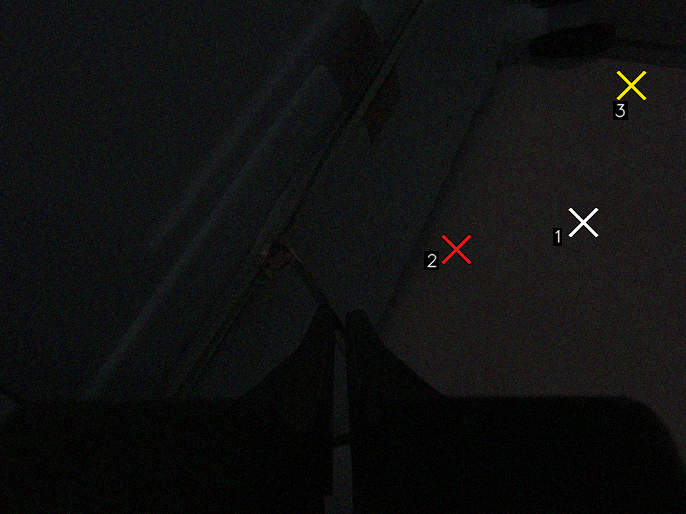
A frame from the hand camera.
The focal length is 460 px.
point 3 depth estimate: 11.1in
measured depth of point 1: 9.5in
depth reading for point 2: 10.5in
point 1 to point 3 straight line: 4.4in
